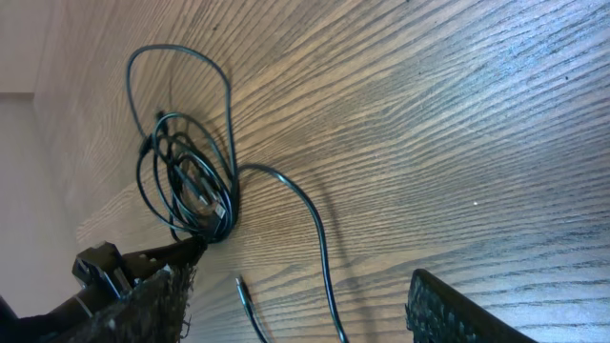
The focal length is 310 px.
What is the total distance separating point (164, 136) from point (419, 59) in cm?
30.0

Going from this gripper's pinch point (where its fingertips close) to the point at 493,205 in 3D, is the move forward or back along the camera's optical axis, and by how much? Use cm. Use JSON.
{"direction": "forward", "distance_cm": 6.7}

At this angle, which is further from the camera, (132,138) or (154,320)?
(132,138)

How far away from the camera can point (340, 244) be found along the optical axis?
0.774 feet

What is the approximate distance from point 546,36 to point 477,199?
8.2cm

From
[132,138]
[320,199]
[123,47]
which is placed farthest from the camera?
[132,138]

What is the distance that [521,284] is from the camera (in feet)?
0.527

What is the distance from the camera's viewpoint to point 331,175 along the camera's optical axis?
22.8 centimetres

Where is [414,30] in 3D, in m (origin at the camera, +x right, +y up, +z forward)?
(0.061, 0.077, 0.169)

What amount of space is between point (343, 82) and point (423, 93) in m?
0.054

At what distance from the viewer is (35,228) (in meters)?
0.794

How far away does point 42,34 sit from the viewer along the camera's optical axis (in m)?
0.643

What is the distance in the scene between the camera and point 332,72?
0.209m

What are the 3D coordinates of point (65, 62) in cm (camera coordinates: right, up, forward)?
(-46.0, 20.9, 59.3)

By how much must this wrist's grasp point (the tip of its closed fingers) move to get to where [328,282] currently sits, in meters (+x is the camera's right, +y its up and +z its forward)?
(0.021, -0.056, 0.154)

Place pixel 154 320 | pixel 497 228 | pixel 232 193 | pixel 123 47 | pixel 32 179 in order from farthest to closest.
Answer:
1. pixel 32 179
2. pixel 123 47
3. pixel 232 193
4. pixel 497 228
5. pixel 154 320

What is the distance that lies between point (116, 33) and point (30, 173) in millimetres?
656

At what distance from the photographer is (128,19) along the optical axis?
1.264ft

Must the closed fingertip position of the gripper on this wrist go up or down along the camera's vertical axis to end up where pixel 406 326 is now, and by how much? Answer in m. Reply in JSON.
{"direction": "down", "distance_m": 0.073}

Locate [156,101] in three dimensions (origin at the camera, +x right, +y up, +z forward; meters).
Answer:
(-0.179, 0.084, 0.378)

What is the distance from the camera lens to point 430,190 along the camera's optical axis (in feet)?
0.599

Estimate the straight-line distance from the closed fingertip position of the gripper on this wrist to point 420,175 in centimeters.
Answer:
11.9

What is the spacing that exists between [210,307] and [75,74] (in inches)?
19.51

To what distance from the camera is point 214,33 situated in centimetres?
28.0

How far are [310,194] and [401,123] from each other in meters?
0.094

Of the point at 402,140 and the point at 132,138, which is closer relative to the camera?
the point at 402,140

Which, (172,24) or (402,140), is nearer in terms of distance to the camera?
(402,140)
